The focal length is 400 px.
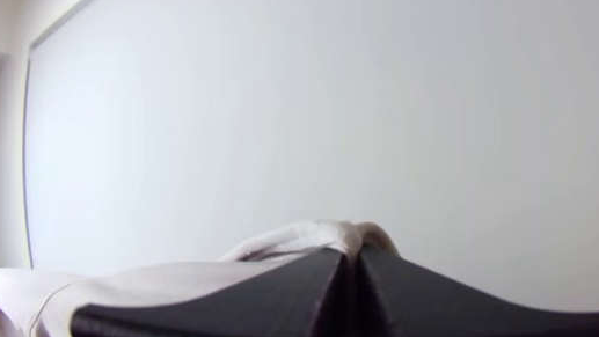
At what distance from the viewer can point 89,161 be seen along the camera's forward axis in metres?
0.807

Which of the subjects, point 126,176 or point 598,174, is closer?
point 598,174

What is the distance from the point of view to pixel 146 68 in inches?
28.66

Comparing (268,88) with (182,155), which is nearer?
(268,88)

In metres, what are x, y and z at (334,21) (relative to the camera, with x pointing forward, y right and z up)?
(0.553, 0.047, 0.215)

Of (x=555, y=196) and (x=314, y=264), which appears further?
(x=555, y=196)

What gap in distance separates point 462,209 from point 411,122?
131mm

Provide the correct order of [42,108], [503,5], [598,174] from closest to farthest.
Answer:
1. [598,174]
2. [503,5]
3. [42,108]

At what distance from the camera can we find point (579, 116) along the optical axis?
1.323ft

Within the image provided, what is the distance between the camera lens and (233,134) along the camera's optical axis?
2.045ft

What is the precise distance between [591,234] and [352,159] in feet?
1.100

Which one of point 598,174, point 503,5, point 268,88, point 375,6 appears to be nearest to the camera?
point 598,174

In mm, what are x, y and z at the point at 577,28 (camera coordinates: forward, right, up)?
(401, 356, 182)

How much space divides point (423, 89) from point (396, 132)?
6.7 centimetres

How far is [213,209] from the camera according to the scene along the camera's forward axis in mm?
638

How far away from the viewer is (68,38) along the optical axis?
0.903 metres

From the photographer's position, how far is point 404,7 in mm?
506

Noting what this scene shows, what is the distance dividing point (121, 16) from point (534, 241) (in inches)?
35.29

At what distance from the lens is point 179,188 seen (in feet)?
2.209

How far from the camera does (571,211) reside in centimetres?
40.6

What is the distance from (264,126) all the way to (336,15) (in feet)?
0.646

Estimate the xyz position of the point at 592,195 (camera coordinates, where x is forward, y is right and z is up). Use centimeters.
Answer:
(39.4, 35.8, -3.8)
